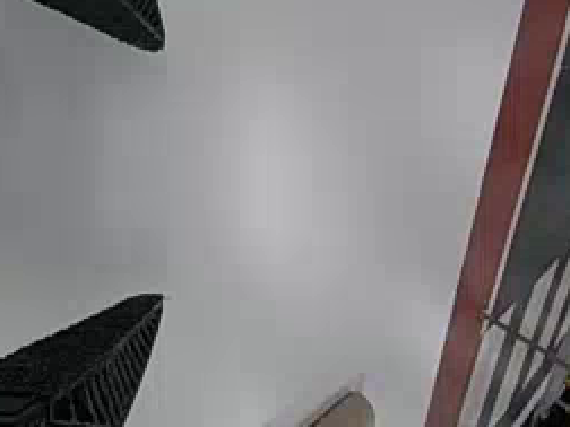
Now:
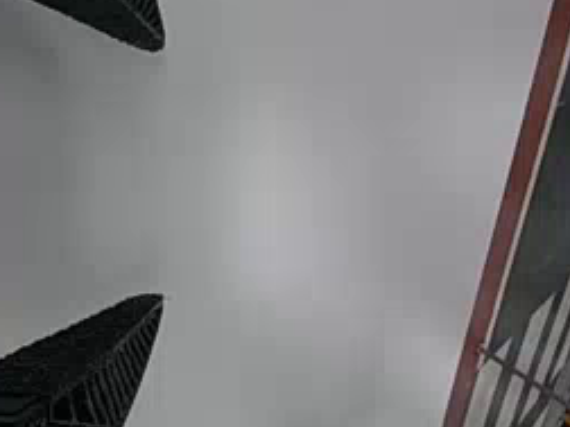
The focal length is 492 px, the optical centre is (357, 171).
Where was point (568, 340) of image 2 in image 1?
out of view
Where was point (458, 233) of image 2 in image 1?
[445, 179]
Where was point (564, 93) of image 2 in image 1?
[567, 56]
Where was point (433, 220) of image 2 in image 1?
[417, 163]
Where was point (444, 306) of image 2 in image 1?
[433, 257]
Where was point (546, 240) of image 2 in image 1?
[549, 207]
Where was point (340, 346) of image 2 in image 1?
[320, 294]
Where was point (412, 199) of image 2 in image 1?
[393, 139]
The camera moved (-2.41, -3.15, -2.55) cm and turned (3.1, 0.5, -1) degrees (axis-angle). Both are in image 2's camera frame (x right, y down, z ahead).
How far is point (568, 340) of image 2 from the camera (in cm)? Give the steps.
Match in image 1: out of view, so can't triangulate
Depth ≈ 619.4 cm
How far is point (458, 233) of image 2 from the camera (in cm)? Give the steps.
Match in image 1: (445, 179)
Lens distortion: small
Without the rotation = (445, 179) rotated by (-3.1, -0.5, 1) degrees = (440, 207)
Parallax in y = 207 - 233 = -26 px
Pixels from centre = 207 - 171 = 36 px
Depth = (focal length * move down - pixels from centre * move ahead) / parallax = (492 * (-3.15) - 36 * (-2.55)) / (-26) = (-1549.8 - (-91.8)) / (-26) = -1458 / (-26) = 56.1 cm
